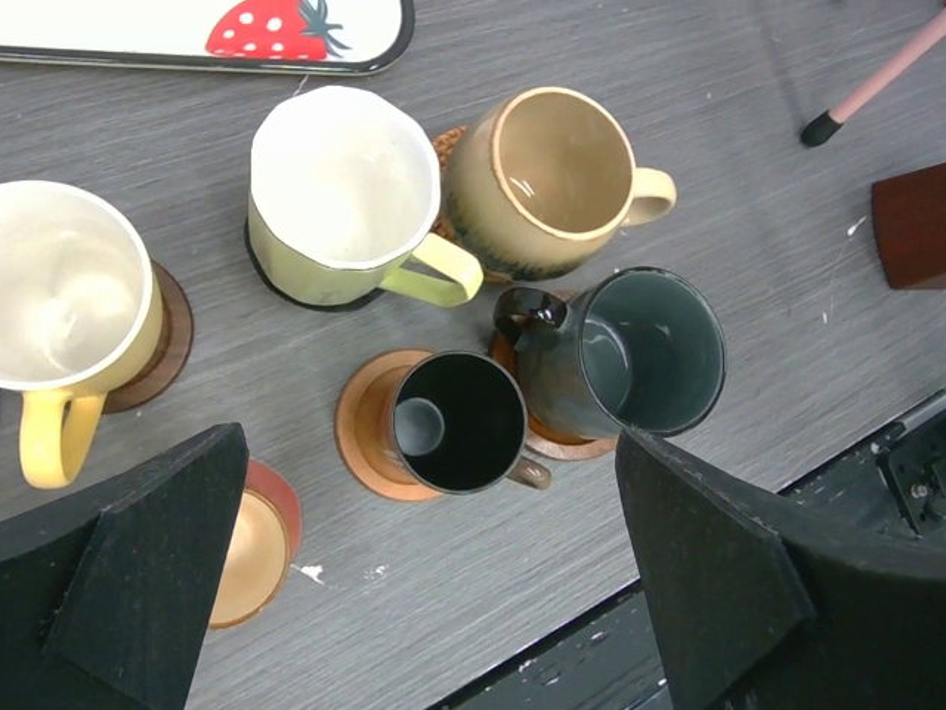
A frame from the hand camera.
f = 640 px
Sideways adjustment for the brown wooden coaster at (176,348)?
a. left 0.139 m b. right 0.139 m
a
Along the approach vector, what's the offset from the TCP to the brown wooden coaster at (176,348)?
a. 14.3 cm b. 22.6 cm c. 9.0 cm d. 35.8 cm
a
